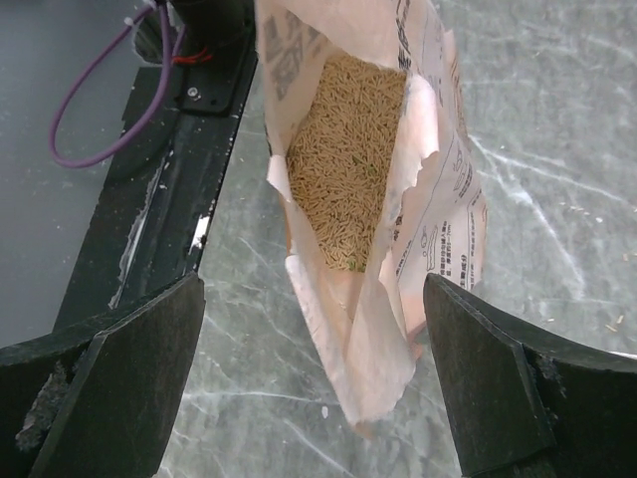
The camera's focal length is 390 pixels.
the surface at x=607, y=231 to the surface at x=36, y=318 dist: 19.4 inches
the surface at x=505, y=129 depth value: 13.5 inches
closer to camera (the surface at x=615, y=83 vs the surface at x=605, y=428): the surface at x=605, y=428
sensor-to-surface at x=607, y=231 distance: 12.0 inches
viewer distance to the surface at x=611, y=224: 12.1 inches
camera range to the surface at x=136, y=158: 15.0 inches
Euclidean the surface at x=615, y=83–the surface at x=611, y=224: 5.2 inches
